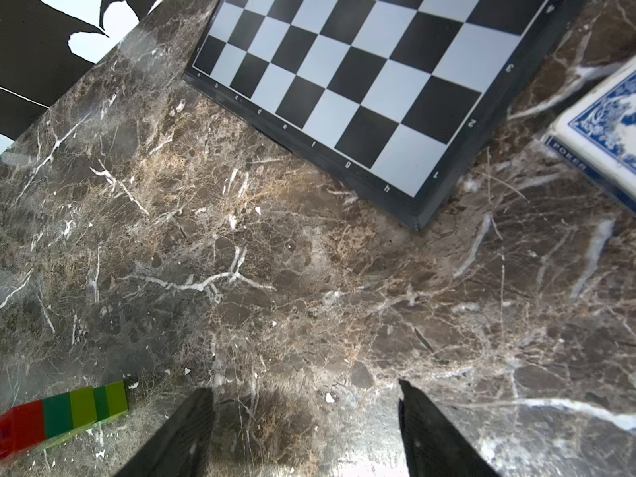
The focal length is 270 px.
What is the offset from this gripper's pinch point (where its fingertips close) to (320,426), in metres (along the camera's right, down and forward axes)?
(0.006, 0.078, 0.103)

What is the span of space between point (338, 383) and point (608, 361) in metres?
0.15

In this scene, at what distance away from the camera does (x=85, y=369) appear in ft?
1.06

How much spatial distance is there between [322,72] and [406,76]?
63 mm

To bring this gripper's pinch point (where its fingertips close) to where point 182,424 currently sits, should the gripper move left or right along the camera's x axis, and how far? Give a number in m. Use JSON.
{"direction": "left", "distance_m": 0.033}

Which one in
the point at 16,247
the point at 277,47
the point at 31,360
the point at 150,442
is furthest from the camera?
the point at 16,247

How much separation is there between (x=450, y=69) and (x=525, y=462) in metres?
0.21

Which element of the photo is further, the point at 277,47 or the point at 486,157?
the point at 277,47

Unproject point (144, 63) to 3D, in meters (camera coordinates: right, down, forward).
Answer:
(-0.240, -0.224, 0.360)

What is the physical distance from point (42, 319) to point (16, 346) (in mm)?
92

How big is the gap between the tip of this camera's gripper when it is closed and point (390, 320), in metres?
0.11

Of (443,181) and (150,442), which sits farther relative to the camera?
(443,181)

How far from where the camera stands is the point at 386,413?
0.594 feet

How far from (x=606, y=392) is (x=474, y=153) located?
13.4 cm

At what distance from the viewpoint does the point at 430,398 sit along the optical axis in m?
0.17

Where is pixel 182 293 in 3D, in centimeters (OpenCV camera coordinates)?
(-14.4, 5.5, 27.3)

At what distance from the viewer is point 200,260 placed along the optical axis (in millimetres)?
269

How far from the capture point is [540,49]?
152 millimetres

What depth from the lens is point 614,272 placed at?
149mm

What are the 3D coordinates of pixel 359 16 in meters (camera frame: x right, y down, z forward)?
(0.029, -0.149, 0.199)

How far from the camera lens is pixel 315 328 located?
8.25 inches

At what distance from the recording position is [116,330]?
308mm

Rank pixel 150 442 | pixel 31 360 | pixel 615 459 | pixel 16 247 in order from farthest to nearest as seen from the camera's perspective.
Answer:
1. pixel 16 247
2. pixel 31 360
3. pixel 615 459
4. pixel 150 442

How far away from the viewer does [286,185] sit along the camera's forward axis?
0.784 feet

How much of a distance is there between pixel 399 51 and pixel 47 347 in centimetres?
55.5

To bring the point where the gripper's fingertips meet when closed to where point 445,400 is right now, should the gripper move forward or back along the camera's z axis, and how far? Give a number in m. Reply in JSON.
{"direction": "forward", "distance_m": 0.076}
